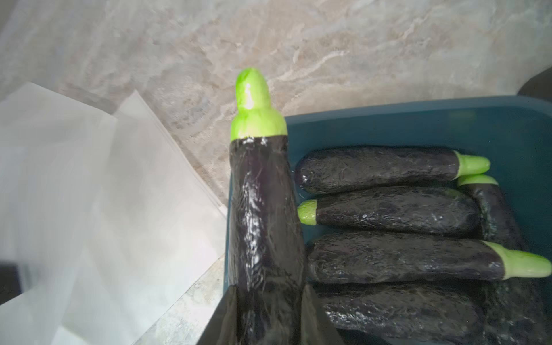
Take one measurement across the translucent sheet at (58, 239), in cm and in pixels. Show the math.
True size ≈ 33.1 cm
Opposite edges: (58, 94), (58, 326)
Size in pixels = 326 − 94 = 232 px
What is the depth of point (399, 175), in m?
0.179
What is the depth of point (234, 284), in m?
0.080
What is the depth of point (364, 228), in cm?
17.8
